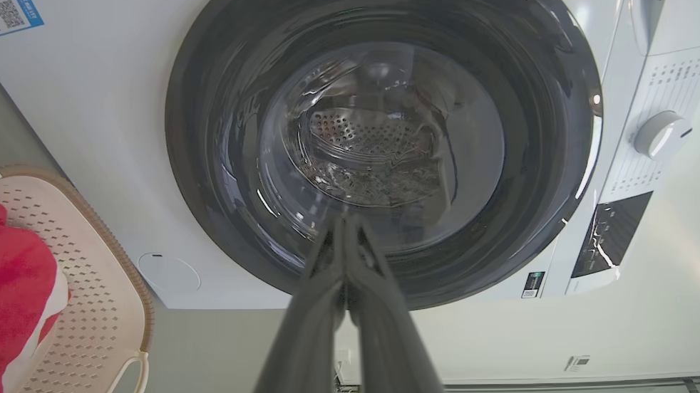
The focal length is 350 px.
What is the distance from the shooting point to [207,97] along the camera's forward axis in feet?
1.168

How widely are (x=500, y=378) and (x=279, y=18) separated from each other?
6.220 ft

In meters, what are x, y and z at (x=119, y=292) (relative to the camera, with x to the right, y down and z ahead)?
(-0.295, 0.123, 0.443)

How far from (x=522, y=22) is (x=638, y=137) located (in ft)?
0.700

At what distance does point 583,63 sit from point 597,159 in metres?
0.140

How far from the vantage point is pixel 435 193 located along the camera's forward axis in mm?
463

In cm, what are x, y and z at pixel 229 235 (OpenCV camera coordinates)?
(-15.8, 5.1, 45.5)

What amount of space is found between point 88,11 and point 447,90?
0.382m

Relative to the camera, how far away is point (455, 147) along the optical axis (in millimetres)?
419

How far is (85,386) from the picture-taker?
1.283ft

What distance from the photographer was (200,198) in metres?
0.427

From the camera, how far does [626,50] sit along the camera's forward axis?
316 millimetres

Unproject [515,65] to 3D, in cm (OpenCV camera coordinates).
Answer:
(15.6, -12.5, 31.9)

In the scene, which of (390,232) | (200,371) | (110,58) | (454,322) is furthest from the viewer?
(454,322)

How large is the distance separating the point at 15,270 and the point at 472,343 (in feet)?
5.028

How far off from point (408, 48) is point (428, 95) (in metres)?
0.064

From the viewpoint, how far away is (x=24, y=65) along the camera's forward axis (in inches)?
14.50

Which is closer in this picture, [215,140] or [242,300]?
[215,140]

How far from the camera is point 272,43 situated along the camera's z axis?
12.86 inches

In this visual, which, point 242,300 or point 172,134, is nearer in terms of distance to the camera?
point 172,134

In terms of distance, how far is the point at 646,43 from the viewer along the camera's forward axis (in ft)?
1.020

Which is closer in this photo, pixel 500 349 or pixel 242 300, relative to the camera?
pixel 242 300

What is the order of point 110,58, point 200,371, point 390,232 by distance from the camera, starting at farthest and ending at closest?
point 200,371 > point 390,232 > point 110,58
